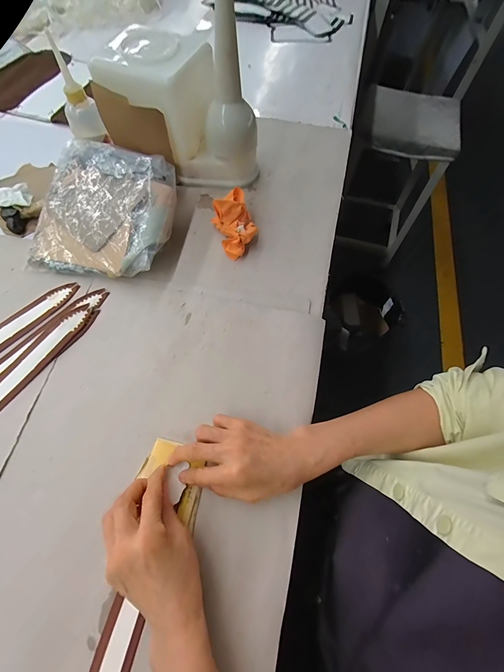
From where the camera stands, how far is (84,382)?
392mm

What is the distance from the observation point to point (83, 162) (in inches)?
19.05

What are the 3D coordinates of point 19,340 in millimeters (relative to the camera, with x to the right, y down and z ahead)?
(-334, 6, 420)

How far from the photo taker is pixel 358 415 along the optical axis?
0.344 m

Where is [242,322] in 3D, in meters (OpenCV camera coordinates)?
(-0.014, -0.020, 0.421)

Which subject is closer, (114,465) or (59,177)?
(114,465)

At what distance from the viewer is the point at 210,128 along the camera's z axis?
48.4 centimetres

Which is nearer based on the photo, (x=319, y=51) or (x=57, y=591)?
(x=57, y=591)

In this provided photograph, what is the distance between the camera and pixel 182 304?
17.12 inches

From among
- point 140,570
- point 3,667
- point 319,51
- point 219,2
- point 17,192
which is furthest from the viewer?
point 319,51

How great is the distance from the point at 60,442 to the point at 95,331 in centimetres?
15.2

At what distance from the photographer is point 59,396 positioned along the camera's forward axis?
384 millimetres

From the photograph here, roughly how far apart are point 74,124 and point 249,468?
0.630m

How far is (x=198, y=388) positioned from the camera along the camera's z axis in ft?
1.232

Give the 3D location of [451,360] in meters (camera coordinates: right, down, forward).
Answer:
(0.926, 0.112, 1.353)

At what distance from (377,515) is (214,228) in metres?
0.468

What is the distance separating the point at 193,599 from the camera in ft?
0.835

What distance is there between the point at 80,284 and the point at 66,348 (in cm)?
10.7

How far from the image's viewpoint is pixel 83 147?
49.3 centimetres

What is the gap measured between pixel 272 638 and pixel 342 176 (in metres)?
0.641

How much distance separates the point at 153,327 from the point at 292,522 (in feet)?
0.995

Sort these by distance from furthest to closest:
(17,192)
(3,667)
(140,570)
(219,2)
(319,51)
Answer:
(319,51) → (17,192) → (219,2) → (3,667) → (140,570)

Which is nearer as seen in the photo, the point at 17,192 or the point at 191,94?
the point at 191,94
